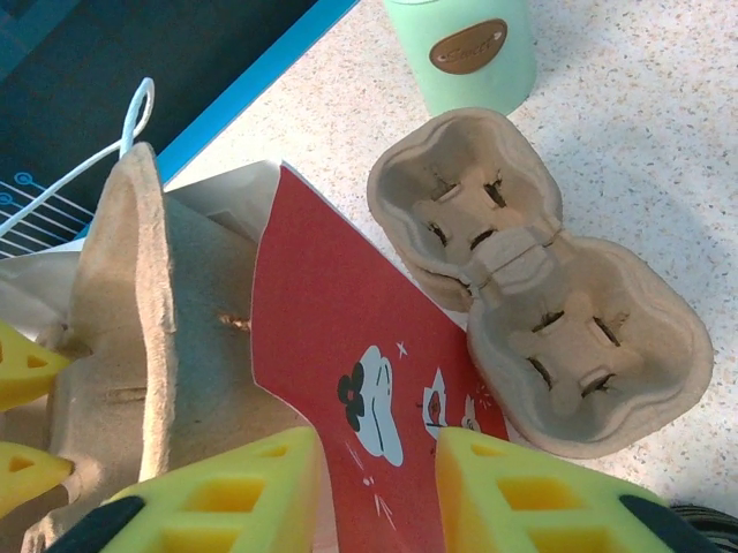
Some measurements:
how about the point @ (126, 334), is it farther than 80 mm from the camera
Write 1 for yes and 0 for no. 1
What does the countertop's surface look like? It is pale with small speckles all over.
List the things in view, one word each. Carriers, bag, cup, gripper, table
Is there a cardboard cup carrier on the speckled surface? Yes, there is.
